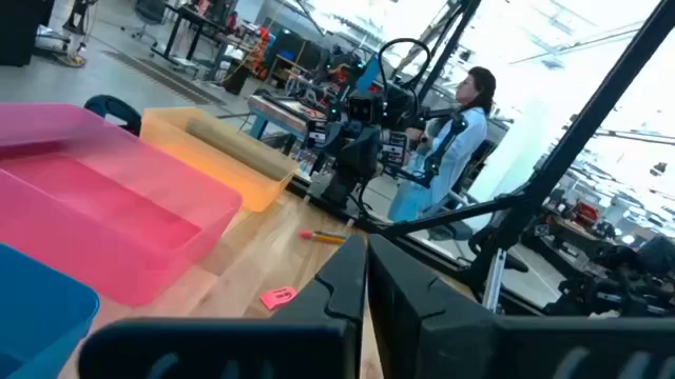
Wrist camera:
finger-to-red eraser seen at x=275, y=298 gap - 318 mm
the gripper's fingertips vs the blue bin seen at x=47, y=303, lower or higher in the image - higher
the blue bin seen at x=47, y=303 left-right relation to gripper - left
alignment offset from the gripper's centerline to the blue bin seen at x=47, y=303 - left: 193 mm / down: 82 mm
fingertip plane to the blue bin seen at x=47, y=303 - 78 mm
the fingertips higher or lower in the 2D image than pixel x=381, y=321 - higher
